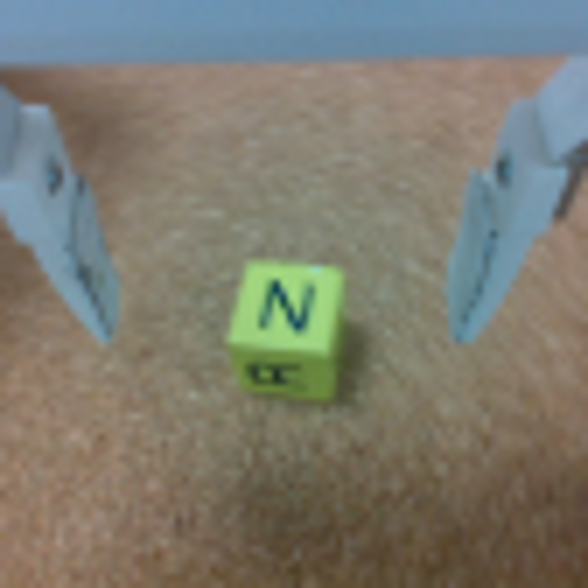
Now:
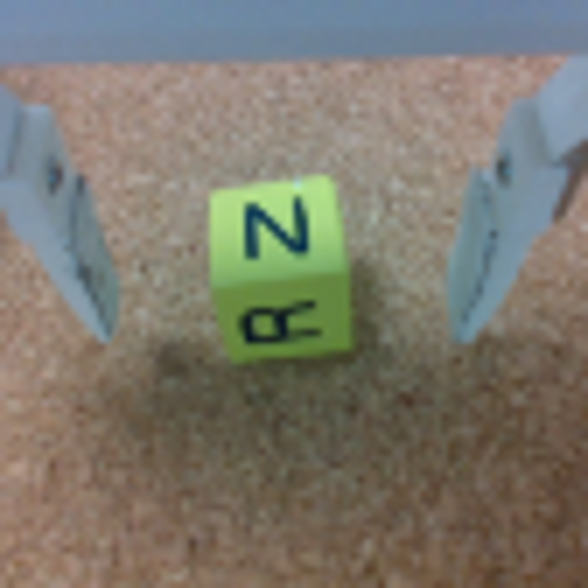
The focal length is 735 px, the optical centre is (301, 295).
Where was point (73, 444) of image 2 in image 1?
[115, 425]
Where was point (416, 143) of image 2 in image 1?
[437, 228]
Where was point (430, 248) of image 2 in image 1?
[417, 328]
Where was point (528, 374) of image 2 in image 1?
[455, 453]
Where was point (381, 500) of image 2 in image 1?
[317, 522]
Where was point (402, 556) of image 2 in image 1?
[319, 566]
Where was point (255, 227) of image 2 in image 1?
[273, 301]
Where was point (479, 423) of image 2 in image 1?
[406, 482]
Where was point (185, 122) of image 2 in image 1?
[258, 166]
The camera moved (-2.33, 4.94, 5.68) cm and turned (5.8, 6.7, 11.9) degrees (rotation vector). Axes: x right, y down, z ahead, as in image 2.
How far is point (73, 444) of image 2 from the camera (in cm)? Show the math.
Same point in image 1: (115, 425)
Lens distortion: small
Without the rotation = (115, 425) rotated by (-5.8, -6.7, -11.9) degrees = (56, 557)
Disparity in y = 557 - 444 = 113 px
Pixels from centre = 557 - 295 = 262 px
Depth = (focal length × move down - pixels from centre × move ahead) / disparity = (735 × 4.94 - 262 × 5.68) / 113 = (3630.9 - 1488.16) / 113 = 2142.74 / 113 = 19.0 cm
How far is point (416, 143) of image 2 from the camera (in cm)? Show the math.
Same point in image 1: (437, 228)
Lens distortion: small
Without the rotation = (437, 228) rotated by (-5.8, -6.7, -11.9) degrees = (341, 285)
Disparity in y = 285 - 143 = 142 px
Pixels from centre = 285 - 295 = -10 px
Depth = (focal length × move down - pixels from centre × move ahead) / disparity = (735 × 4.94 - (-10) × 5.68) / 142 = (3630.9 - (-56.8)) / 142 = 3687.7 / 142 = 26.0 cm
